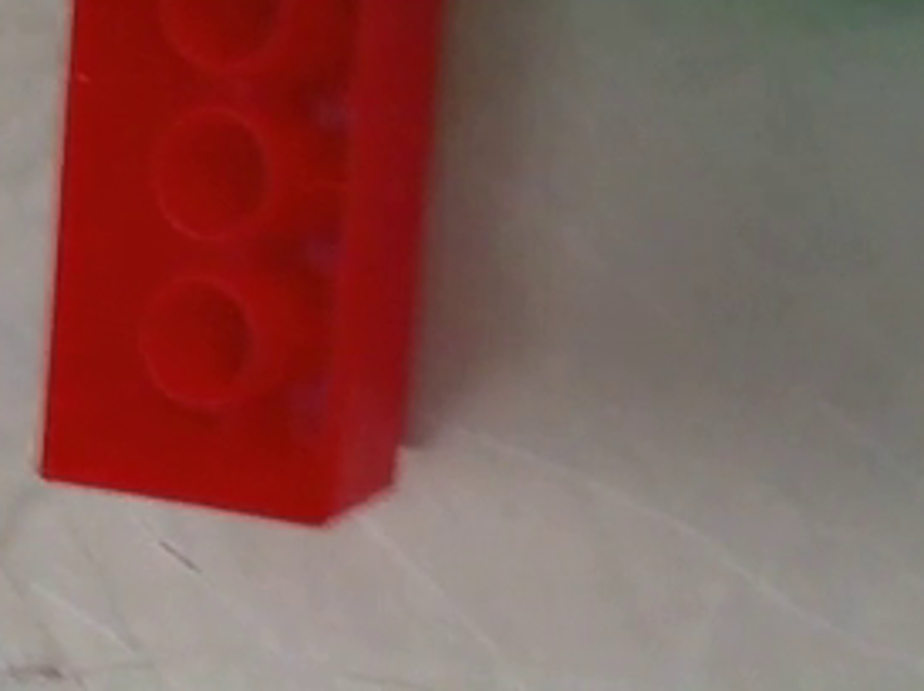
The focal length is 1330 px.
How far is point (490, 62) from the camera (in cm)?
13.9
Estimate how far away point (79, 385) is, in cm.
13.0
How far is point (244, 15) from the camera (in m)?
0.124
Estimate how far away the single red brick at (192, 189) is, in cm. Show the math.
Physical span ≈ 3.6 cm
Opposite edges: (60, 179), (427, 209)
Span in the image = sqrt((427 - 60)^2 + (209 - 179)^2) = 368 px
Distance = focal length * physical span / span in the image = 1330 * 3.6 / 368 = 13.0 cm
